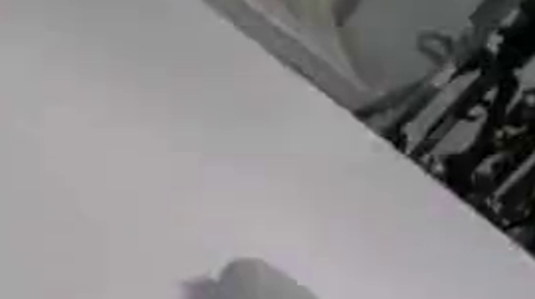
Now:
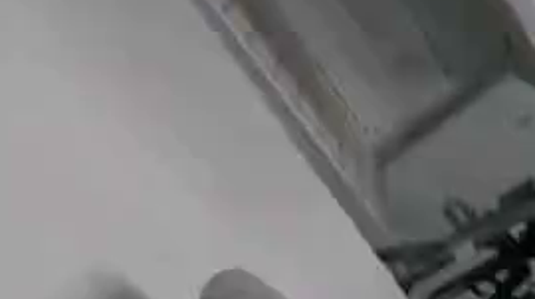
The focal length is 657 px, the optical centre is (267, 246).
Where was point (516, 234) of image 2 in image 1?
[493, 48]
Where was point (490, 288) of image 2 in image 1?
[481, 110]
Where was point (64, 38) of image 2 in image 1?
out of view
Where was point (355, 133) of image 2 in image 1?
out of view
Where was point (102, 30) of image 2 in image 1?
out of view
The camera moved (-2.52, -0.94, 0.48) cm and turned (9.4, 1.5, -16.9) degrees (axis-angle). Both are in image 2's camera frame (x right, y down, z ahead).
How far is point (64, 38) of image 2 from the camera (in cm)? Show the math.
Match in image 1: out of view, so can't triangulate
Estimated depth: about 32.6 cm
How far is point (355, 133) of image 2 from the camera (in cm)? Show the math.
Match in image 1: out of view, so can't triangulate
Estimated depth: about 128.1 cm
